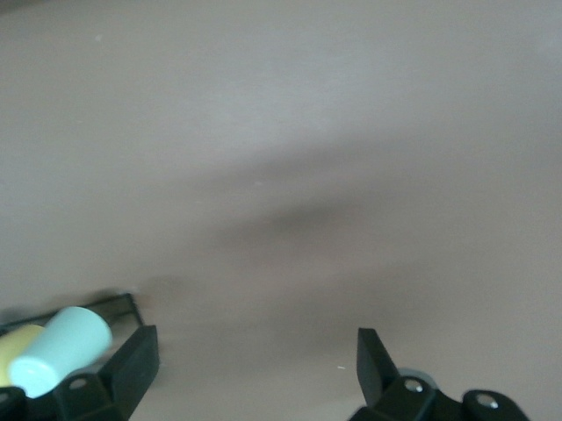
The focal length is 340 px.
- Can you tell how much farther the camera is from the sage-green cup @ 62,350 than from the spot at 75,408?
- 28.7 centimeters
- Along the viewing direction, how far away is the spot at 184,110?
- 45.5 centimeters
- So how far away from us is the spot at 479,251 in this picture?
- 50.4 centimeters
